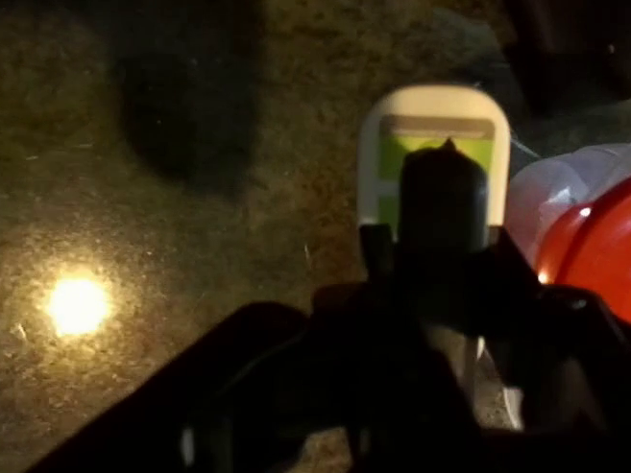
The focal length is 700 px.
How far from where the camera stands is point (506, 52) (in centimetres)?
35.8

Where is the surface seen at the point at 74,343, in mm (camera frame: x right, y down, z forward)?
(-96, 43, 282)

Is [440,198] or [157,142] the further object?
[157,142]

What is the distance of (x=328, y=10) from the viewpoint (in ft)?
0.989

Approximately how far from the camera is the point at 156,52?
0.268 metres

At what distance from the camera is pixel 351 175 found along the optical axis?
0.329 m

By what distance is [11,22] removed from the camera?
24.0cm

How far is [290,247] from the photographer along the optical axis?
321 mm

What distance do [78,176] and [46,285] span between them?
1.73 inches

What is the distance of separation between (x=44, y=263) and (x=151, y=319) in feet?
0.166

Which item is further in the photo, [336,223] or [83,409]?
[336,223]

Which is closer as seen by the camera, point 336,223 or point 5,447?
point 5,447

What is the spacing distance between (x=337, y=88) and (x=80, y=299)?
0.142 m

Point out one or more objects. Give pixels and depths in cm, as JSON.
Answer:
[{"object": "brush", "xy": [433, 102], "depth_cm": 18.4}]

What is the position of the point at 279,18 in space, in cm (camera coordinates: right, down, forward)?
(-1.5, -9.1, 29.1)

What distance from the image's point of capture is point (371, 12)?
0.312m

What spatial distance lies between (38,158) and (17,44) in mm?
41

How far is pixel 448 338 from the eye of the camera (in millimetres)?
161
